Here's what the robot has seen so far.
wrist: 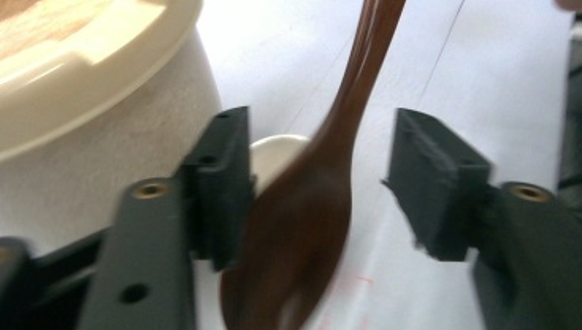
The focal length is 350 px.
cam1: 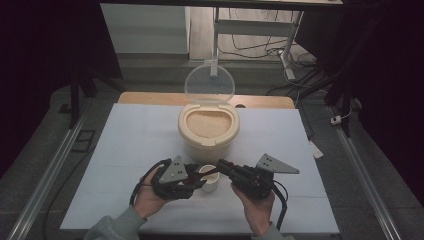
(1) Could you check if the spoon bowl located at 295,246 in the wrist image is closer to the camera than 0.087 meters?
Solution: No
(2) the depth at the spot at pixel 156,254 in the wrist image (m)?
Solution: 0.06 meters
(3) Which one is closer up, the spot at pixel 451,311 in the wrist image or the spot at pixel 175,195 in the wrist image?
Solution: The spot at pixel 175,195 in the wrist image
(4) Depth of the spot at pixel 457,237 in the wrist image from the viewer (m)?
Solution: 0.09 meters
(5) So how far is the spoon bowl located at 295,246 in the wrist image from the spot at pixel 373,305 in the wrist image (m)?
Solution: 0.11 meters
